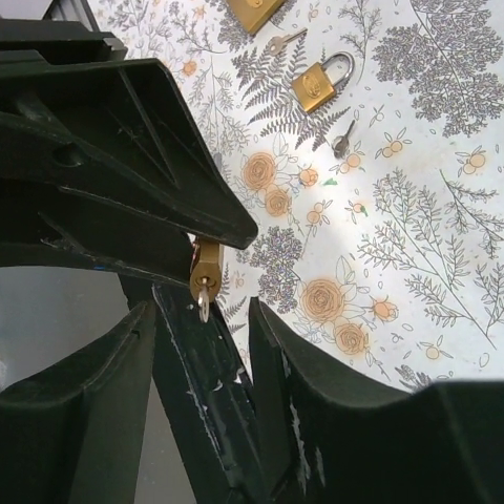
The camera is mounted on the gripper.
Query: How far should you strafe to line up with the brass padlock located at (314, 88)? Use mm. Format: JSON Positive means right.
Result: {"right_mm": 100}
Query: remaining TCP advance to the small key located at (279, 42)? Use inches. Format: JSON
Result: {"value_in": 14.0}
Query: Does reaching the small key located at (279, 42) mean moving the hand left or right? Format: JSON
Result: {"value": "right"}
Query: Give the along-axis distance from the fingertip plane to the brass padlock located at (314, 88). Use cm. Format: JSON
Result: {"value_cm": 28.3}
